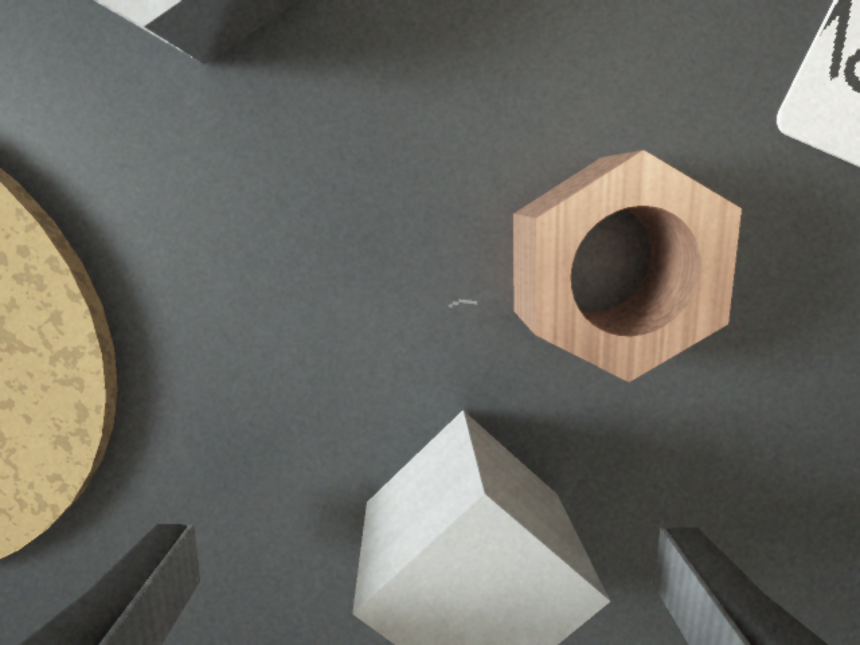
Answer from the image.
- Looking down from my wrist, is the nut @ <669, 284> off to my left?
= No
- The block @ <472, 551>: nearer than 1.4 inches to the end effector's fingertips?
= Yes
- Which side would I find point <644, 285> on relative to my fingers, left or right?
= right
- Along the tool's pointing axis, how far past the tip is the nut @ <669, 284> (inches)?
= 0.3
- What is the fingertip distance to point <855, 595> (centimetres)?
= 10.8
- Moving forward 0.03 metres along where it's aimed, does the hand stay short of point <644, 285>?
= No
